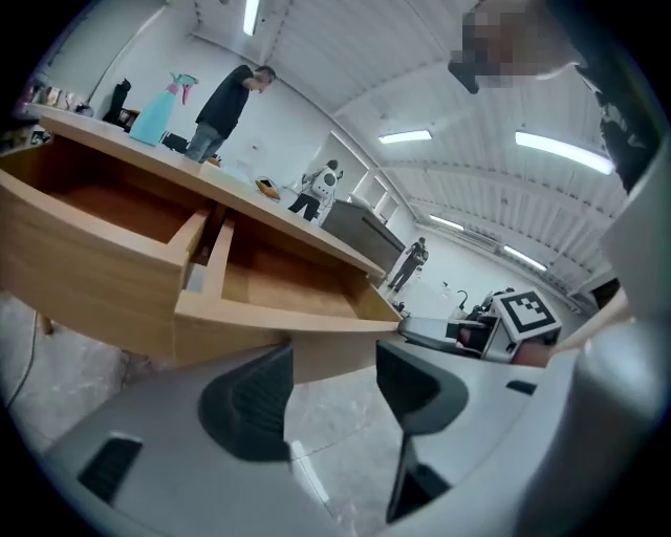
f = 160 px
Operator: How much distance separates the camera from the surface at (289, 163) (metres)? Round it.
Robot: approx. 2.88 metres
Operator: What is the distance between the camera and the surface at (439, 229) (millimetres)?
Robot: approx. 4630 millimetres
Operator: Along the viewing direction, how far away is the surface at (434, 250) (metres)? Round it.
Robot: approx. 4.79 metres
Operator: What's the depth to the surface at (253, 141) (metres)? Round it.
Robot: approx. 2.31 metres
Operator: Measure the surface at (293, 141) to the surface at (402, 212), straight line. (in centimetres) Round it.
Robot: approx. 400 centimetres
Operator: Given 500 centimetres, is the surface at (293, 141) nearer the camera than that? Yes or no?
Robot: yes
